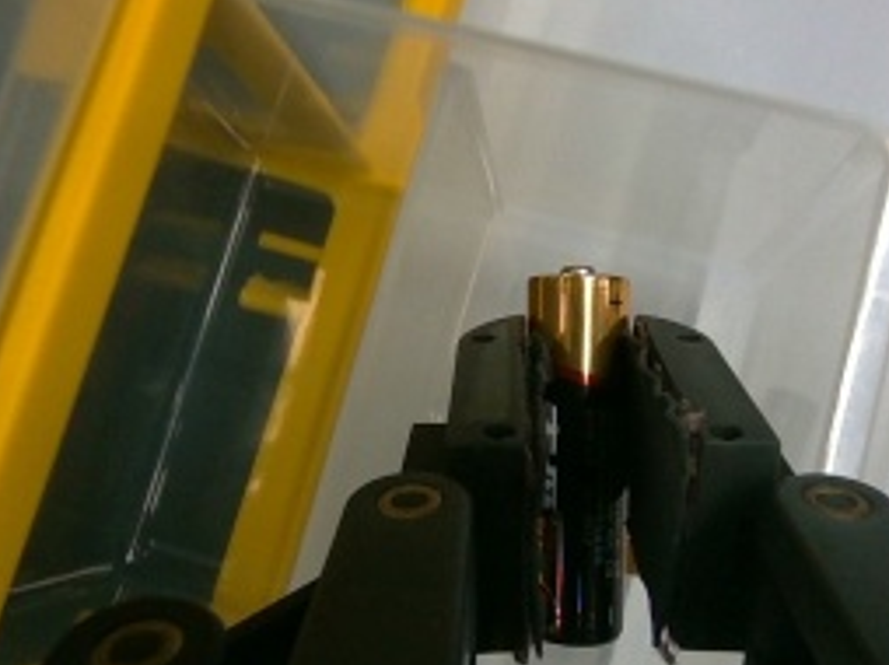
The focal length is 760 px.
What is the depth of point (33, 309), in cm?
10.1
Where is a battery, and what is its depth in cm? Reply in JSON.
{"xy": [575, 299], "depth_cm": 9.7}
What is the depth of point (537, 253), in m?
0.216
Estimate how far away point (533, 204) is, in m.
0.185
